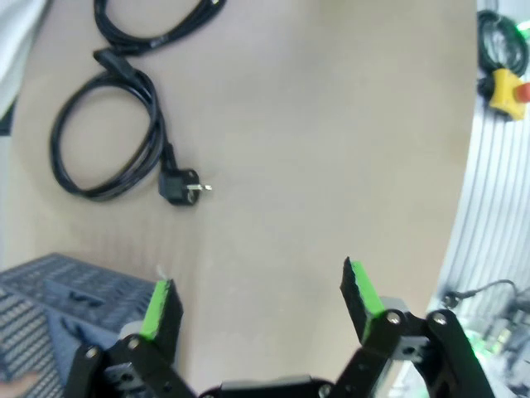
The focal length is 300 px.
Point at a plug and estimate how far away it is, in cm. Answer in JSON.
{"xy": [180, 186], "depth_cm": 28.2}
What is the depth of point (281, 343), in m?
0.340
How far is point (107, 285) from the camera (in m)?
0.283
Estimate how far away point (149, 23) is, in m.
0.286
